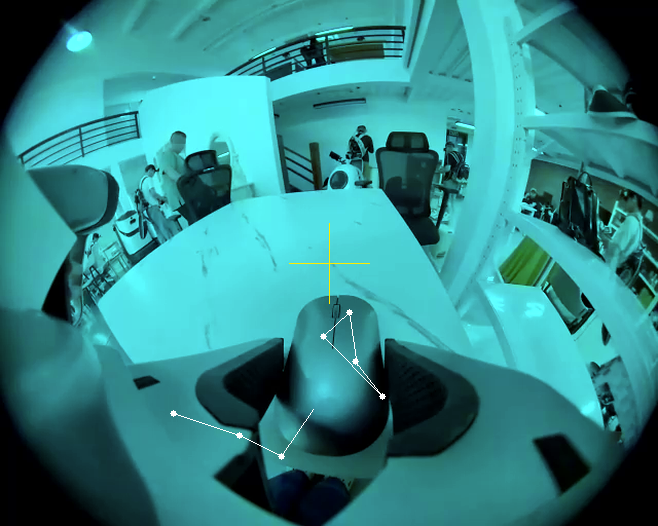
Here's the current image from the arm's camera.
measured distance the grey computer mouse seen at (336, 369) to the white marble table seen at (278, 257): 19 cm
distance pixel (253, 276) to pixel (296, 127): 475 cm
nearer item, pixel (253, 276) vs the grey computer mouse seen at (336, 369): the grey computer mouse seen at (336, 369)
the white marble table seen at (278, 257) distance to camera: 22 cm
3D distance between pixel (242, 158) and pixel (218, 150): 46 cm
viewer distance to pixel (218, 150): 159 cm
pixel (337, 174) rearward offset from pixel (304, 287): 106 cm
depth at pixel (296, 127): 320 cm
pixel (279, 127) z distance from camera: 324 cm
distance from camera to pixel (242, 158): 164 cm
